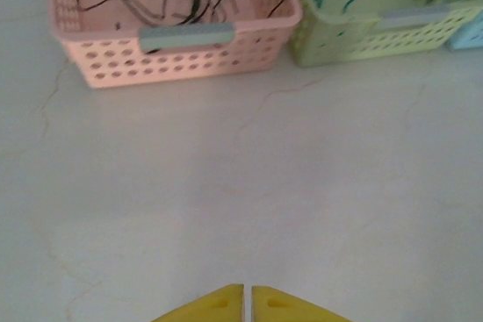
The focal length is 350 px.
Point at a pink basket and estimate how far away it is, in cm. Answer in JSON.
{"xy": [245, 44], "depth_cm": 31.9}
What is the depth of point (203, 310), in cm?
7.7
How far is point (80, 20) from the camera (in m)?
0.349
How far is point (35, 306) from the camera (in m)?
0.268
